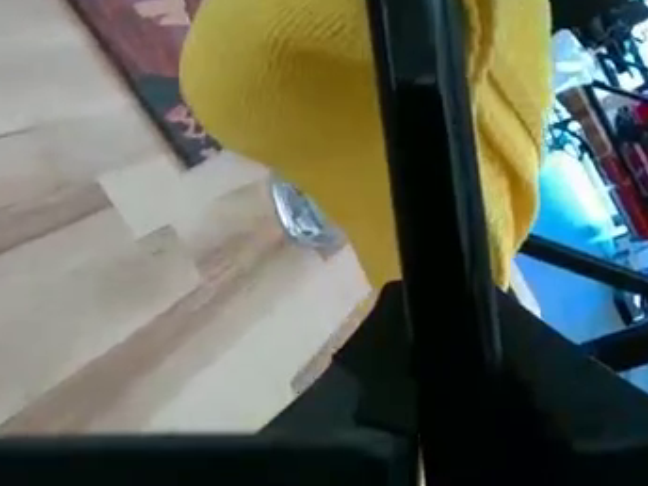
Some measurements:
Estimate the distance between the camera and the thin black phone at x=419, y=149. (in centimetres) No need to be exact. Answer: About 8 centimeters
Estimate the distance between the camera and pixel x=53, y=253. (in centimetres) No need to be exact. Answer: About 35 centimeters
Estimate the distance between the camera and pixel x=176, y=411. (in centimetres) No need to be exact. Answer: About 37 centimeters
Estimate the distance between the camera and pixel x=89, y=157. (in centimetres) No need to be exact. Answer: About 39 centimeters
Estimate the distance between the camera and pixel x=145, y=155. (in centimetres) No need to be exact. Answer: About 42 centimeters
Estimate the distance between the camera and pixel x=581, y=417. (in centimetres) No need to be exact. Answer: About 6 centimeters
